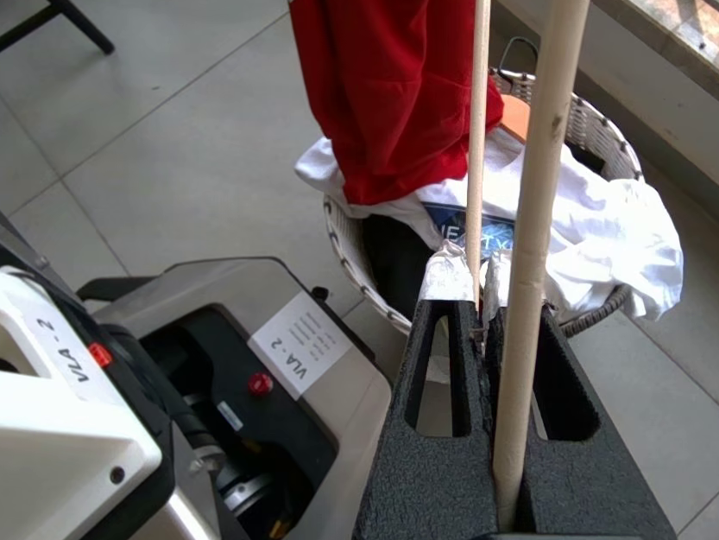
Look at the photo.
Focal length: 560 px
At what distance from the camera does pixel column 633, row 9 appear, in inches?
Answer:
28.9 in
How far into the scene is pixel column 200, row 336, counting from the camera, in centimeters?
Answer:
74.6 cm
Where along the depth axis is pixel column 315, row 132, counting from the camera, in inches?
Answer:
43.7 in
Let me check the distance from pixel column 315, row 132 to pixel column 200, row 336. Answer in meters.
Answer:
0.517 m
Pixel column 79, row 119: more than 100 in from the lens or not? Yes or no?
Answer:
no
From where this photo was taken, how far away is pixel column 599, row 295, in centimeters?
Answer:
53.5 cm
